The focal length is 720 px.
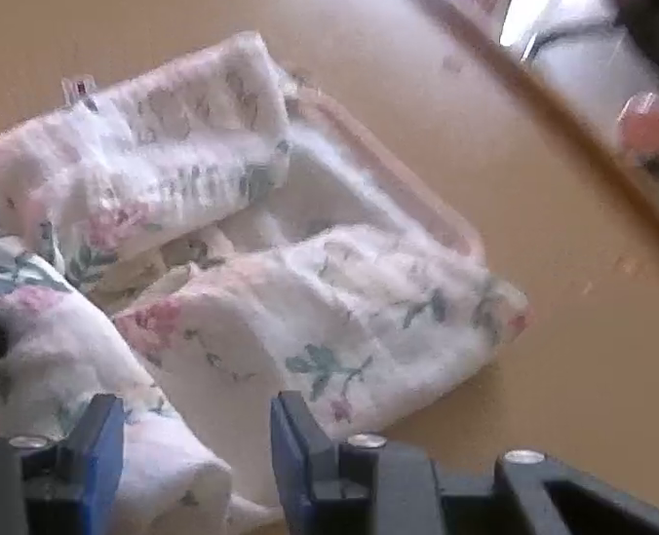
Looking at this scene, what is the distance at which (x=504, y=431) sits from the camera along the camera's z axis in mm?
250

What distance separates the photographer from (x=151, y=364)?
20.7 centimetres

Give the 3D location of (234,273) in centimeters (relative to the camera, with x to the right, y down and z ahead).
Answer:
(-3.0, 0.2, 22.7)

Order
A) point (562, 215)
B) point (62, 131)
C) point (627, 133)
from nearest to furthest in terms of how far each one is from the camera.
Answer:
point (62, 131)
point (562, 215)
point (627, 133)

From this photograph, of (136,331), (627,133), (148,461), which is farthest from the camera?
(627,133)

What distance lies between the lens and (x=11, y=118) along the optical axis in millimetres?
263

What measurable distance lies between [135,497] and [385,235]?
5.69 inches

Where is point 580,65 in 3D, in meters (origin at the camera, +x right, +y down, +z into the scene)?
(0.459, -0.349, 1.214)

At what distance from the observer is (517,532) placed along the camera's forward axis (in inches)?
3.13

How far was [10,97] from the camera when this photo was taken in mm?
268

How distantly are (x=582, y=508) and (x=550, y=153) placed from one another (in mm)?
285

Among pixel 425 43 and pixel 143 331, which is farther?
pixel 425 43

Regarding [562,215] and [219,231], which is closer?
[219,231]

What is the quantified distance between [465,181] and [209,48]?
0.129 meters

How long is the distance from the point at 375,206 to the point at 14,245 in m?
0.132

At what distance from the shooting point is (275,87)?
28.6cm

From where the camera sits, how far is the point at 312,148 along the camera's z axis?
0.932ft

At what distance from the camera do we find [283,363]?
21.6 cm

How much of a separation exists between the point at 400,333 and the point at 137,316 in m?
0.084

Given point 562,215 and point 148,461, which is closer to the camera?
point 148,461

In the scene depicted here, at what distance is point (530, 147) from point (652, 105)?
88.1cm

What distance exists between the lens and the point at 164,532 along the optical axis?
0.510 feet

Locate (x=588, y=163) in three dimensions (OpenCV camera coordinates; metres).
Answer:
(0.132, -0.051, 0.350)
